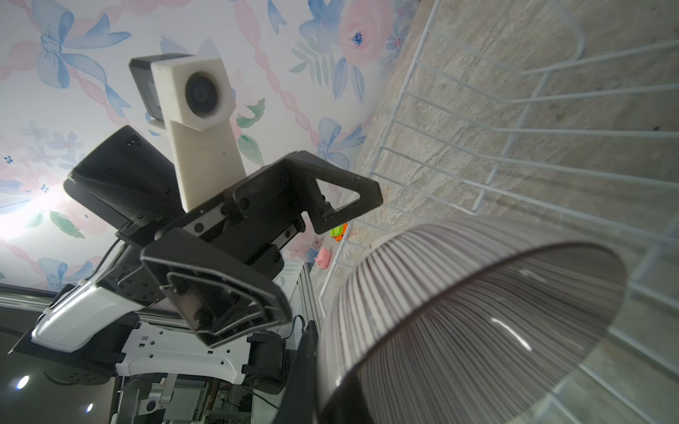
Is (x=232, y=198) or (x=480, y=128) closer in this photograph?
(x=232, y=198)

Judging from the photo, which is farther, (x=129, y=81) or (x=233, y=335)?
(x=129, y=81)

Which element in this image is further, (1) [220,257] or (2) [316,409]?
(1) [220,257]

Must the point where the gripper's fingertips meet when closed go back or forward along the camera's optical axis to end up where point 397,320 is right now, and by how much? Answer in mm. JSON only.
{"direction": "back", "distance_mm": 39}

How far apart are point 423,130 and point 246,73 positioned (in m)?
0.417

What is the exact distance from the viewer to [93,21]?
464mm

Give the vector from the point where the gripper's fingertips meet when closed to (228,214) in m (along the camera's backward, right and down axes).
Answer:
(-0.070, -0.063, -0.049)

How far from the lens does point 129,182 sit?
0.181m

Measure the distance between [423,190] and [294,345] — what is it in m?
0.403

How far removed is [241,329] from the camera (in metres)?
0.117

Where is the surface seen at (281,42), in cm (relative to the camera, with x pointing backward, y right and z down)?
(-54.4, -9.0, -36.5)

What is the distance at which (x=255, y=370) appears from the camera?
0.415 metres

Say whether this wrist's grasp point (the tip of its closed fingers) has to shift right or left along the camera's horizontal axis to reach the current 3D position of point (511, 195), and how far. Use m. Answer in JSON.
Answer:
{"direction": "right", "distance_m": 0.176}

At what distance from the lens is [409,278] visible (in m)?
0.064

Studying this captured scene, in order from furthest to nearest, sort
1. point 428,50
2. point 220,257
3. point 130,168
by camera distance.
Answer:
point 428,50, point 130,168, point 220,257

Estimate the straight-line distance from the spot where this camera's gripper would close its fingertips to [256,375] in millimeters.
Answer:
401

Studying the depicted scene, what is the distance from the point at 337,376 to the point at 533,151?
25.6cm

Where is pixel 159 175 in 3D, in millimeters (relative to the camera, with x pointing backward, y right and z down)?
(-196, -132, -29)

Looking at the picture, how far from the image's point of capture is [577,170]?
0.574 ft

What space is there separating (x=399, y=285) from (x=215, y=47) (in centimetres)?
63.4

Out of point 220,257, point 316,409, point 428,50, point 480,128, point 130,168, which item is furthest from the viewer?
point 428,50

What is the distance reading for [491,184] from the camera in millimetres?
242

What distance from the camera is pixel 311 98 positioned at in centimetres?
59.7

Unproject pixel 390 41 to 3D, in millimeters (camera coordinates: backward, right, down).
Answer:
(-585, 171, -393)

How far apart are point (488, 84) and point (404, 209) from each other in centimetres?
17.7

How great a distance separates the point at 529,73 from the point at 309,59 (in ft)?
1.511

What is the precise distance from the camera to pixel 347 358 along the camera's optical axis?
2.38 inches
